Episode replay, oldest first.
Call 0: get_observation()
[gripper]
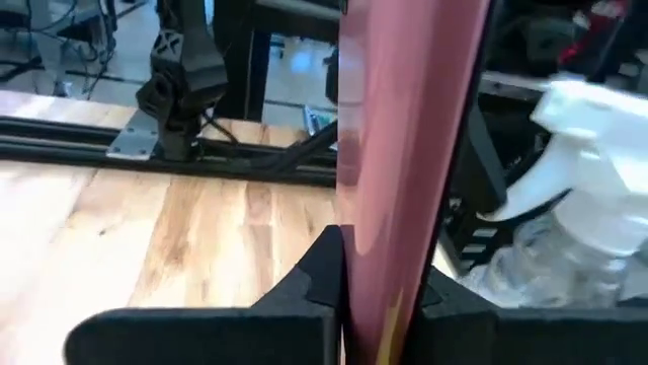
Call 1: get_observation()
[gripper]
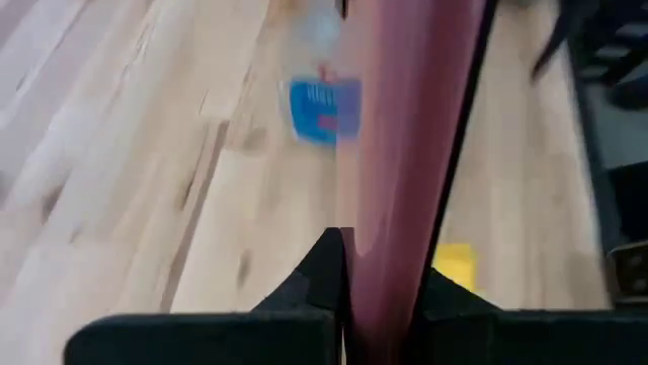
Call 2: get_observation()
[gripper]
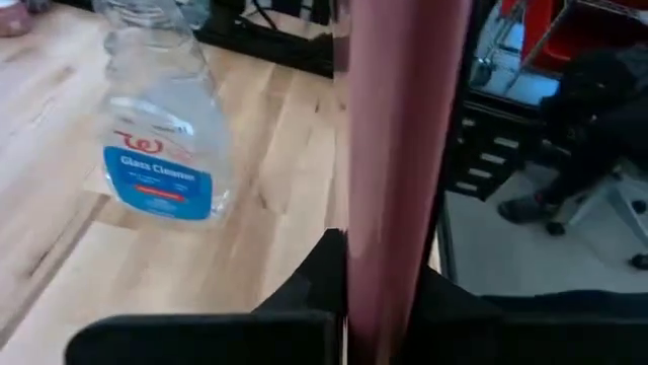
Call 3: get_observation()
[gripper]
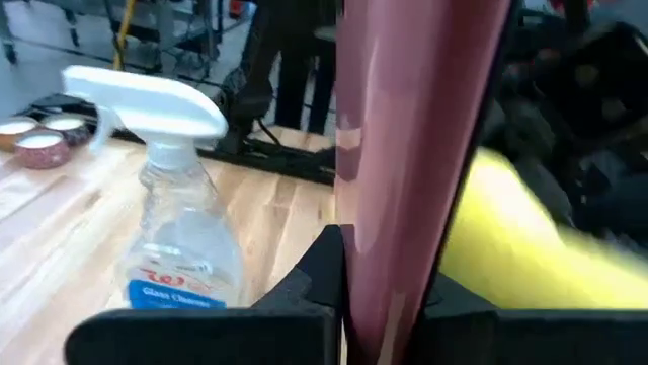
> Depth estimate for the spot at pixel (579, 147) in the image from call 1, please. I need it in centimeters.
Seen from the camera, the spot at pixel (579, 147) in the image from call 1 lies at a depth of 34.7 cm.
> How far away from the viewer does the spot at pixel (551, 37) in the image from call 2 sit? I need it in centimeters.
The z-distance from the camera to the spot at pixel (551, 37) in the image from call 2 is 184.7 cm.
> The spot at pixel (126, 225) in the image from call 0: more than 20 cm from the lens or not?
Yep
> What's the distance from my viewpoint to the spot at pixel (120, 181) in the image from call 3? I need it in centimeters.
The spot at pixel (120, 181) in the image from call 3 has a depth from the camera of 52.4 cm.
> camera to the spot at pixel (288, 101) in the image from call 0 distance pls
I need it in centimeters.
The range from the camera to the spot at pixel (288, 101) in the image from call 0 is 216.7 cm.
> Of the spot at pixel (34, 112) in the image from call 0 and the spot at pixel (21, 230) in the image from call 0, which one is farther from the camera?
Of the spot at pixel (21, 230) in the image from call 0 and the spot at pixel (34, 112) in the image from call 0, the one with the larger depth is the spot at pixel (34, 112) in the image from call 0.
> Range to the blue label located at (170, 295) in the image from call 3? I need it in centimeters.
Judging by eye, the blue label located at (170, 295) in the image from call 3 is 30.2 cm from the camera.
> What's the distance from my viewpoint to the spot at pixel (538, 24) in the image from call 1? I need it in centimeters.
The spot at pixel (538, 24) in the image from call 1 is at a depth of 42.0 cm.
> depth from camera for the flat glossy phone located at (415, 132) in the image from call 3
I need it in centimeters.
The range from the camera to the flat glossy phone located at (415, 132) in the image from call 3 is 4.9 cm.
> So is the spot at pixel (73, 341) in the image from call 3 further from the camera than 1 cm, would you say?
Yep
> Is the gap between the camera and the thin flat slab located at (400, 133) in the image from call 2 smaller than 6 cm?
Yep
